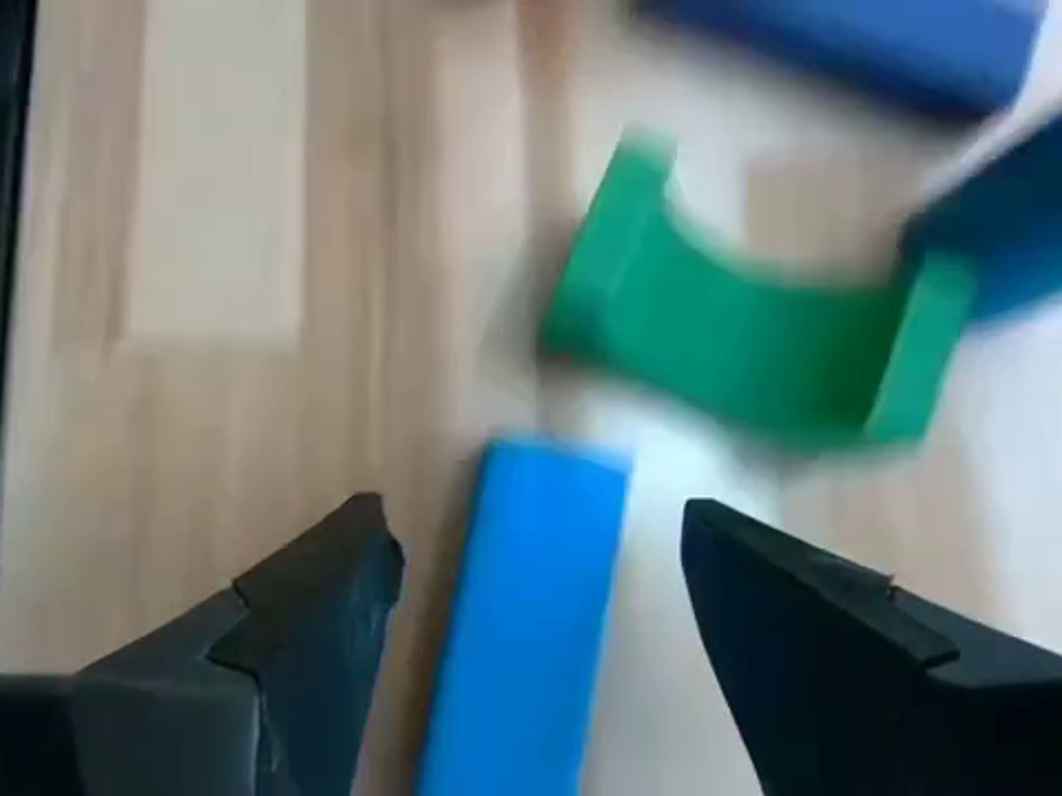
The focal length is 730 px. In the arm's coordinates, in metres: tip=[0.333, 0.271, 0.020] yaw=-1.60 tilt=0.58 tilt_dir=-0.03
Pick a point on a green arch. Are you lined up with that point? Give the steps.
Green arch: at (744, 332)
Where the gripper would land: (540, 527)
Error right in the picture ≈ 0.036 m
Error up in the picture ≈ 0.034 m
Picture right, in the arm's axes = (cos(yaw), sin(yaw)) = (cos(-1.60), sin(-1.60)) = (-0.029, -1.000)
Picture up, in the arm's axes = (-sin(yaw), cos(yaw)) = (1.000, -0.029)
Move = error right · picture right + error up · picture up = 0.036 · (-0.029, -1.000) + 0.034 · (1.000, -0.029) = (0.033, -0.037) m
Target = tip + move = (0.333, 0.271) + (0.033, -0.037) = (0.366, 0.234) m
Length of the move = √(0.033² + (-0.037)²) = 0.050 m
Lined up (within 0.02 m)? 0.050 ≥ 0.02, so no
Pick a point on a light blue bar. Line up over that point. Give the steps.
Light blue bar: at (527, 609)
Where the gripper would land: (540, 527)
Error right in the picture ≈ -0.002 m
Error up in the picture ≈ -0.013 m
Picture right, in the arm's axes = (cos(yaw), sin(yaw)) = (cos(-1.60), sin(-1.60)) = (-0.029, -1.000)
Picture up, in the arm's axes = (-sin(yaw), cos(yaw)) = (1.000, -0.029)
Move = error right · picture right + error up · picture up = -0.002 · (-0.029, -1.000) + (-0.013) · (1.000, -0.029) = (-0.013, 0.002) m
Target = tip + move = (0.333, 0.271) + (-0.013, 0.002) = (0.320, 0.273) m
Length of the move = √((-0.013)² + 0.002²) = 0.013 m
Lined up already (within 0.02 m)? 0.013 < 0.02, so yes
